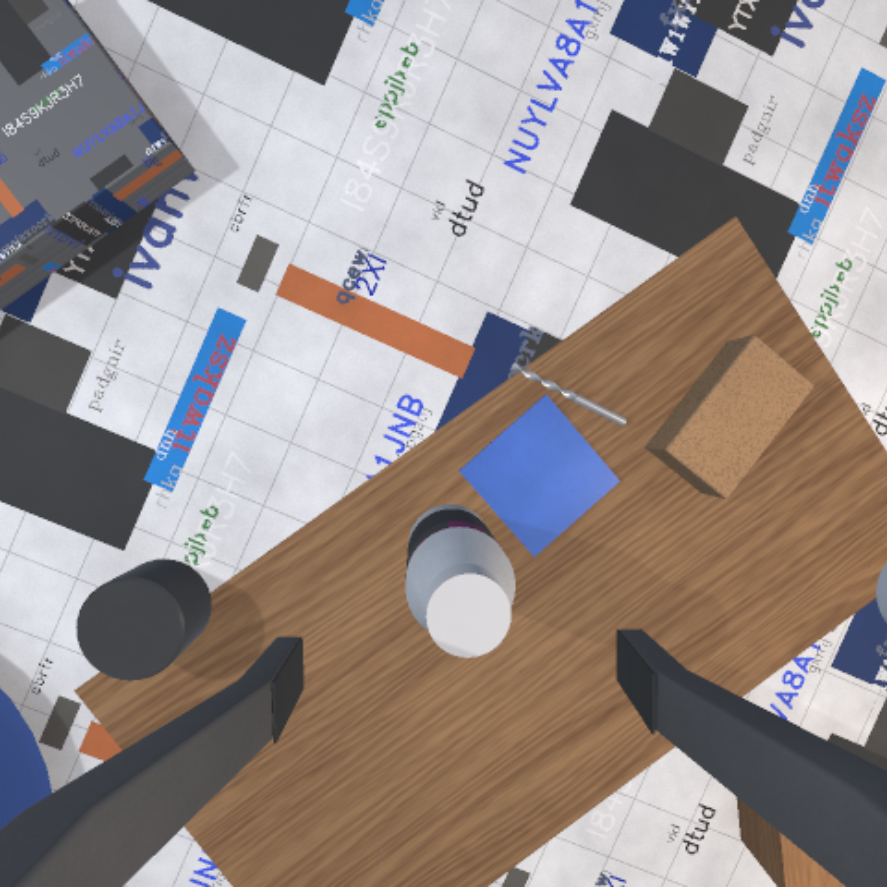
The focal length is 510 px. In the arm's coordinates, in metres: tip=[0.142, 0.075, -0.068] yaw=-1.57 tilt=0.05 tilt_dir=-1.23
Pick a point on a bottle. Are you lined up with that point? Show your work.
Bottle: pixel (459, 581)
Going straight down, the gripper lands at: (452, 616)
Error right in the picture ≈ 0.002 m
Error up in the picture ≈ 0.013 m
Picture right, in the arm's axes = (cos(yaw), sin(yaw)) = (cos(-1.57), sin(-1.57)) = (0.001, -1.000)
Picture up, in the arm's axes = (-sin(yaw), cos(yaw)) = (1.000, 0.001)
Move = error right × picture right + error up × picture up = 0.002 × (0.001, -1.000) + 0.013 × (1.000, 0.001) = (0.013, -0.002) m
Target = tip + move = (0.142, 0.075) + (0.013, -0.002) = (0.155, 0.073) m
Distance to move = √(0.013² + (-0.002)²) = 0.013 m
Lined up (within 0.02 m)? 0.013 < 0.02, so yes
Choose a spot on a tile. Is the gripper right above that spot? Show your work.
Tile: pixel (540, 475)
Going straight down, the gripper lands at: (452, 616)
Error right in the picture ≈ 0.056 m
Error up in the picture ≈ 0.038 m
Picture right, in the arm's axes = (cos(yaw), sin(yaw)) = (cos(-1.57), sin(-1.57)) = (0.001, -1.000)
Picture up, in the arm's axes = (-sin(yaw), cos(yaw)) = (1.000, 0.001)
Move = error right × picture right + error up × picture up = 0.056 × (0.001, -1.000) + 0.038 × (1.000, 0.001) = (0.038, -0.056) m
Target = tip + move = (0.142, 0.075) + (0.038, -0.056) = (0.180, 0.019) m
Distance to move = √(0.038² + (-0.056)²) = 0.068 m
Lined up (within 0.02 m)? 0.068 ≥ 0.02, so no
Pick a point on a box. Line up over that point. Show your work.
Box: pixel (730, 416)
Going straight down, the gripper lands at: (452, 616)
Error right in the picture ≈ 0.150 m
Error up in the picture ≈ 0.069 m
Picture right, in the arm's axes = (cos(yaw), sin(yaw)) = (cos(-1.57), sin(-1.57)) = (0.001, -1.000)
Picture up, in the arm's axes = (-sin(yaw), cos(yaw)) = (1.000, 0.001)
Move = error right × picture right + error up × picture up = 0.150 × (0.001, -1.000) + 0.069 × (1.000, 0.001) = (0.069, -0.150) m
Target = tip + move = (0.142, 0.075) + (0.069, -0.150) = (0.211, -0.075) m
Distance to move = √(0.069² + (-0.150)²) = 0.165 m
Lined up before moving (within 0.02 m)? 0.165 ≥ 0.02, so no
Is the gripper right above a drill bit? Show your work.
Drill bit: pixel (573, 396)
Going straight down, the gripper lands at: (452, 616)
Error right in the picture ≈ 0.075 m
Error up in the picture ≈ 0.081 m
Picture right, in the arm's axes = (cos(yaw), sin(yaw)) = (cos(-1.57), sin(-1.57)) = (0.001, -1.000)
Picture up, in the arm's axes = (-sin(yaw), cos(yaw)) = (1.000, 0.001)
Move = error right × picture right + error up × picture up = 0.075 × (0.001, -1.000) + 0.081 × (1.000, 0.001) = (0.081, -0.075) m
Target = tip + move = (0.142, 0.075) + (0.081, -0.075) = (0.223, 0.000) m
Distance to move = √(0.081² + (-0.075)²) = 0.110 m
Lined up (within 0.02 m)? 0.110 ≥ 0.02, so no
